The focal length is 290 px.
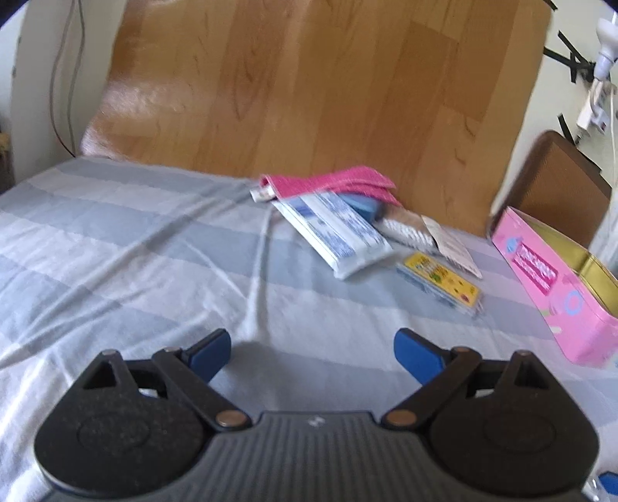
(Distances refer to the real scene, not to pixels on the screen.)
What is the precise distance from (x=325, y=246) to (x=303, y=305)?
61 millimetres

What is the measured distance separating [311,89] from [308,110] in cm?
3.4

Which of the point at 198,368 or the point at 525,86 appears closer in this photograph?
the point at 198,368

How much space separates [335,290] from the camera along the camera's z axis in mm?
219

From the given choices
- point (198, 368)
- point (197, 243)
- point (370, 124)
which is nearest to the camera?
point (198, 368)

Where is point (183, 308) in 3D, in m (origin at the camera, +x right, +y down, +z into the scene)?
(-0.082, 0.027, 0.164)

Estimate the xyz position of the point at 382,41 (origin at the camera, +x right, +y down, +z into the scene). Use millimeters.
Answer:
(97, -329, 322)

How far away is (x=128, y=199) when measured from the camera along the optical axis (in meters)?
0.251

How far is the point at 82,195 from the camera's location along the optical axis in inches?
9.29

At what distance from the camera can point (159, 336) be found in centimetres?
14.3

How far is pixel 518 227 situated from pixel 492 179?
12.7cm

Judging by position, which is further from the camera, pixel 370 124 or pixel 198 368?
pixel 370 124

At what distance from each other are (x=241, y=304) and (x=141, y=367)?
10.3 cm

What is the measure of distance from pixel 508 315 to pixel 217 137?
0.450 metres

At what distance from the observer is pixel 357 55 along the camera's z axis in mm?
339

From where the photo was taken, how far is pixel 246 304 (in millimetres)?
183

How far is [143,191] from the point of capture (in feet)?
0.899

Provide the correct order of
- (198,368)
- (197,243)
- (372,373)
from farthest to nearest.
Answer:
(197,243) > (372,373) > (198,368)

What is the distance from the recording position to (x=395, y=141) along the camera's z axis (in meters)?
0.419

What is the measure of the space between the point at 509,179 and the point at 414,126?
21.9 cm

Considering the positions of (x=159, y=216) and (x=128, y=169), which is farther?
(x=128, y=169)

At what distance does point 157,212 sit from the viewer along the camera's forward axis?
245mm

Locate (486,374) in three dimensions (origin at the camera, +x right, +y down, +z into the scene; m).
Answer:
(0.058, 0.037, 0.080)
